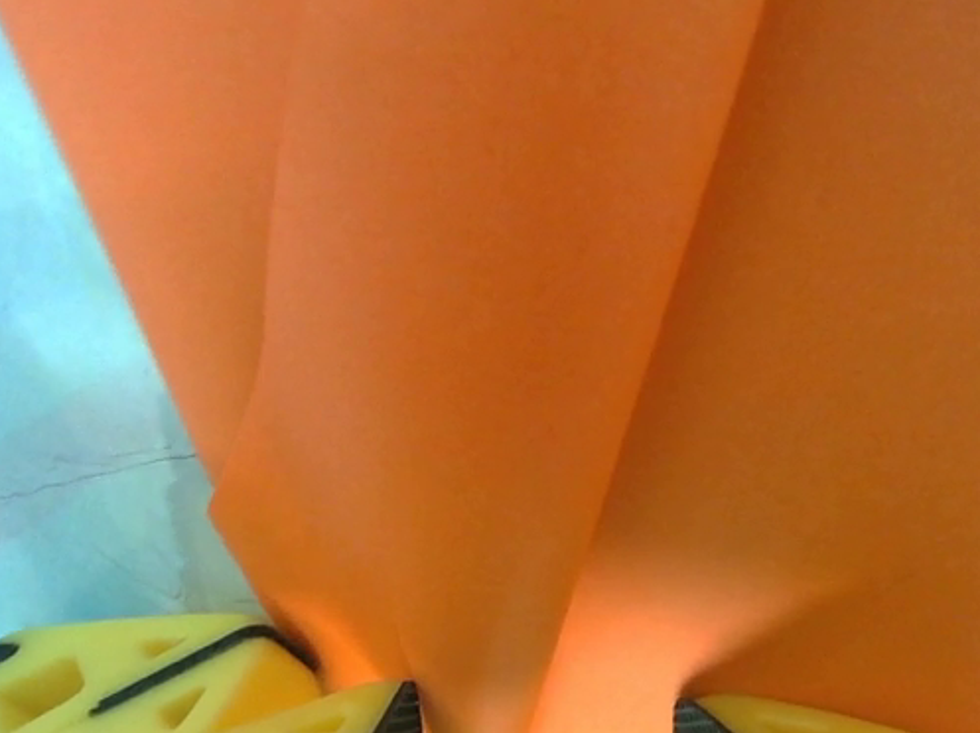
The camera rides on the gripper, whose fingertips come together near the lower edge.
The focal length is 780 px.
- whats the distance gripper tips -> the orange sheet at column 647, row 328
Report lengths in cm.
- About 5.2 cm straight-line.
